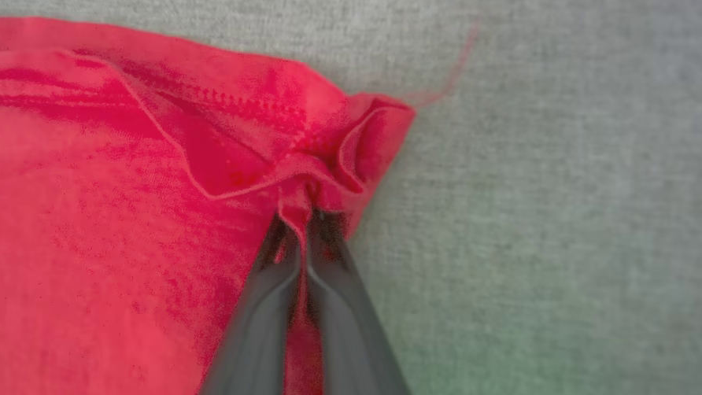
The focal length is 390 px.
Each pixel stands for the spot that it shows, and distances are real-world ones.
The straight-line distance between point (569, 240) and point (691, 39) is 6 cm.
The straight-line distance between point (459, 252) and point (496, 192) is 2 cm.
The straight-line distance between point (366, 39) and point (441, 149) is 4 cm.
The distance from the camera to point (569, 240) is 10 cm.
